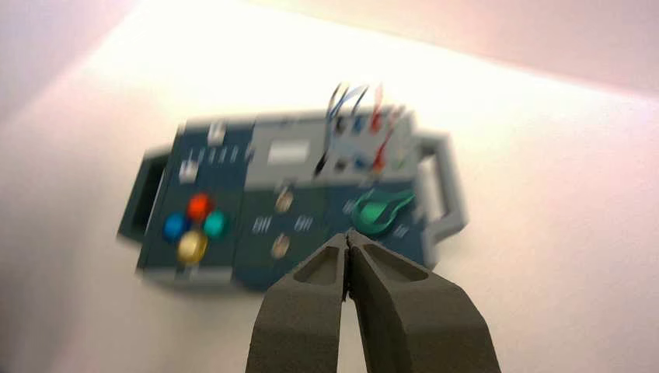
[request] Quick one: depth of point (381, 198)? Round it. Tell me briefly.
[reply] I'd estimate 37 cm.
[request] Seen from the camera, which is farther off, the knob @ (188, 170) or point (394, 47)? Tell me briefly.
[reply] Farther: point (394, 47)
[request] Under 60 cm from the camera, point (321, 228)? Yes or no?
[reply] yes
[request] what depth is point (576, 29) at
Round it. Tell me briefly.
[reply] Close to 48 cm.
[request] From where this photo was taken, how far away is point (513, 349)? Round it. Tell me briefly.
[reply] About 35 cm.
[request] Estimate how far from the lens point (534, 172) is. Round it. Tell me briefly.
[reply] It's about 46 cm away.
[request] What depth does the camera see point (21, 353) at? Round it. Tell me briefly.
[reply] Looks like 41 cm.
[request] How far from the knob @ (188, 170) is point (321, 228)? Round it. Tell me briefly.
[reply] 19 cm
